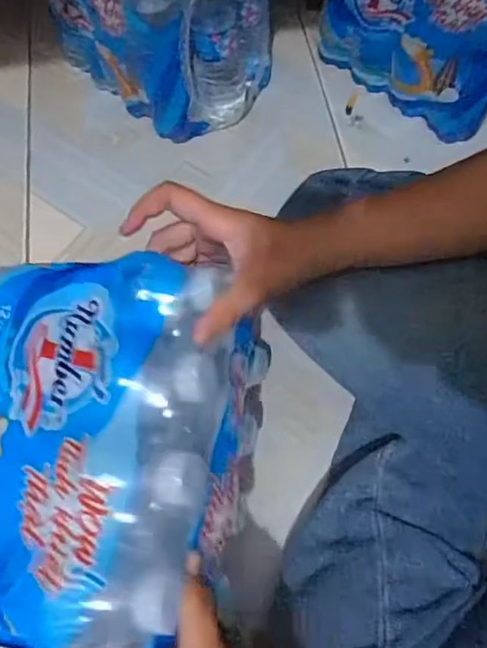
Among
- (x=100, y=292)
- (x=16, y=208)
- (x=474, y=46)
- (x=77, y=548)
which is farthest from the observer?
(x=16, y=208)

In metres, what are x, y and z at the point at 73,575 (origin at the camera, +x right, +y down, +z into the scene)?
(-0.088, 0.130, 0.287)

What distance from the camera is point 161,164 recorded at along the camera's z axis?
2.231 feet

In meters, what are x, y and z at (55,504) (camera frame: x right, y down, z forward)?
(-0.107, 0.102, 0.314)

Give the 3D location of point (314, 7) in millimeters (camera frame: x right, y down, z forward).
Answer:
(106, -474, 787)

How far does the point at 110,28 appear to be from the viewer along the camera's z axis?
59.6 centimetres

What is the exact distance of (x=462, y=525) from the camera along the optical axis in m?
0.427

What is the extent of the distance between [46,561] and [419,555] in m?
0.273

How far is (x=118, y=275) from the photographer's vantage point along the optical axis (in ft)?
1.217

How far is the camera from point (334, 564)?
0.426 meters

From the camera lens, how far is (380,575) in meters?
0.411

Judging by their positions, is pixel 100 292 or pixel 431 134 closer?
pixel 100 292

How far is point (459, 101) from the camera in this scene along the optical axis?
637mm

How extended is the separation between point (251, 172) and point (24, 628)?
0.546 meters

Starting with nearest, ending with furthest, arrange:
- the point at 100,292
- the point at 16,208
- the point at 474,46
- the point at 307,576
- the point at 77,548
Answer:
the point at 77,548, the point at 100,292, the point at 307,576, the point at 474,46, the point at 16,208

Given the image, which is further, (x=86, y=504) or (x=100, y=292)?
(x=100, y=292)

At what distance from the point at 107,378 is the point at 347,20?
582 mm

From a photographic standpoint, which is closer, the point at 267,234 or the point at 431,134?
the point at 267,234

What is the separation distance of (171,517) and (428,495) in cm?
23.5

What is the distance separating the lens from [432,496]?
0.443 meters

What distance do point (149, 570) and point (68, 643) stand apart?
0.173 ft

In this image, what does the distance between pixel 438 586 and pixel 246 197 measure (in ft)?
1.570

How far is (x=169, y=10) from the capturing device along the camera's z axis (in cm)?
54.0
